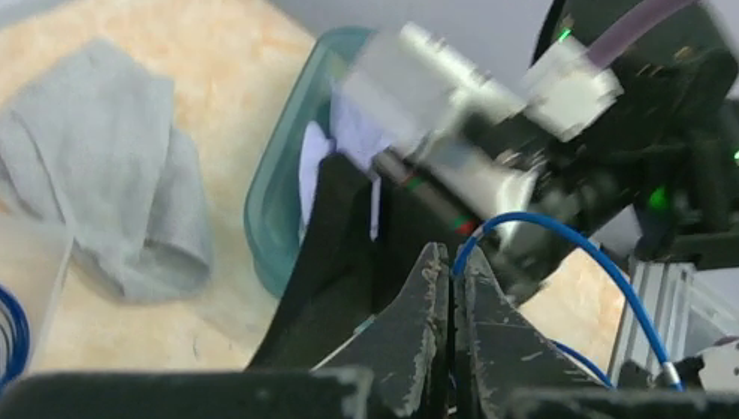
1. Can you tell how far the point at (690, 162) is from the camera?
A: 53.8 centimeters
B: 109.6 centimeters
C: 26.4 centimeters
C: 26.4 centimeters
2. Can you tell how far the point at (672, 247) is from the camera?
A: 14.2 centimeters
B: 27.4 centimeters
B: 27.4 centimeters
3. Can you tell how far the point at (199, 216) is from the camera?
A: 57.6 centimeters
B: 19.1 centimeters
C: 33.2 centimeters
A: 57.6 centimeters
